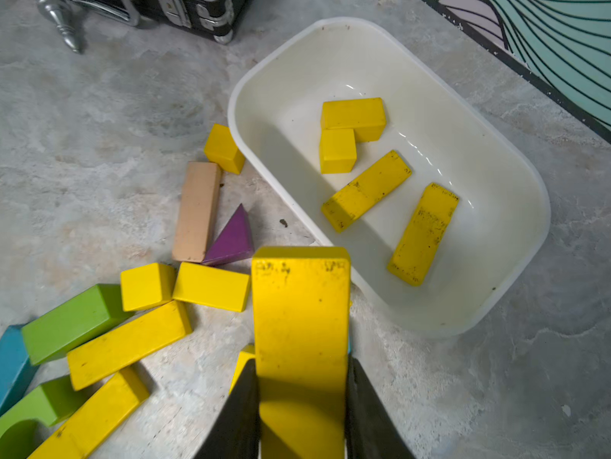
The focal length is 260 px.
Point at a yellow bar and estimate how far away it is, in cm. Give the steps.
Pixel: (413, 256)
Edge pixels: (402, 279), (446, 189)
Size in pixels = sqrt((446 - 402)^2 + (279 - 189)^2) = 100 px
Actual size: about 9.4 cm
Depth = focal length * actual size / size in pixels = 260 * 9.4 / 100 = 24.4 cm
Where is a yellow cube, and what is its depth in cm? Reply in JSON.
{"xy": [147, 282], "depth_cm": 20.7}
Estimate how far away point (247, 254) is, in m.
0.226
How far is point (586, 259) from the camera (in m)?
0.262
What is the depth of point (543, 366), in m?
0.235
